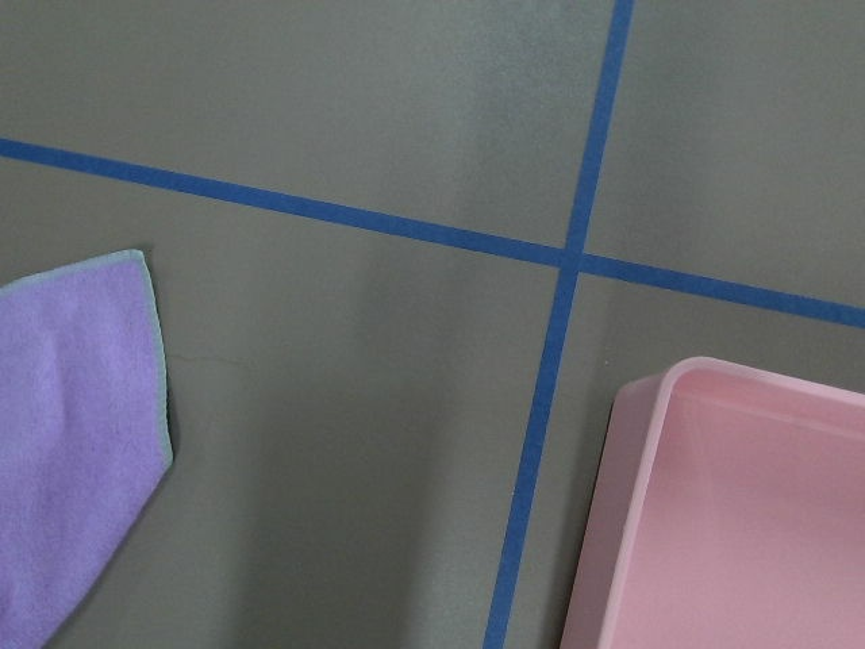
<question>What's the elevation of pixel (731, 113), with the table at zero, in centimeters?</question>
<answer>0.0 cm</answer>
